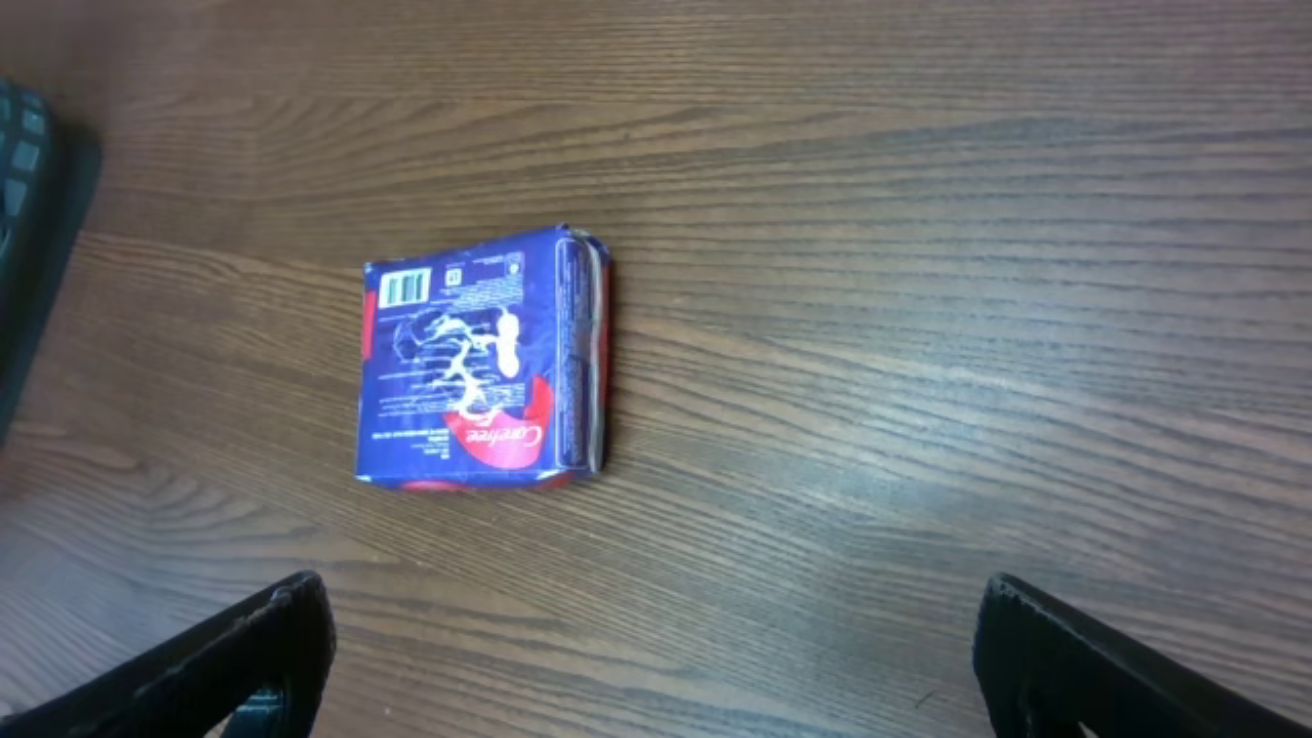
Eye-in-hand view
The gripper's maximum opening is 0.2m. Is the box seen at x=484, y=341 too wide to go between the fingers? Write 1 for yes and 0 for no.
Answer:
0
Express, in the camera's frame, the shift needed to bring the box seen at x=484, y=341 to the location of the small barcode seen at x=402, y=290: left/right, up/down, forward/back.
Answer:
0.049m to the left, 0.027m up and 0.027m forward.
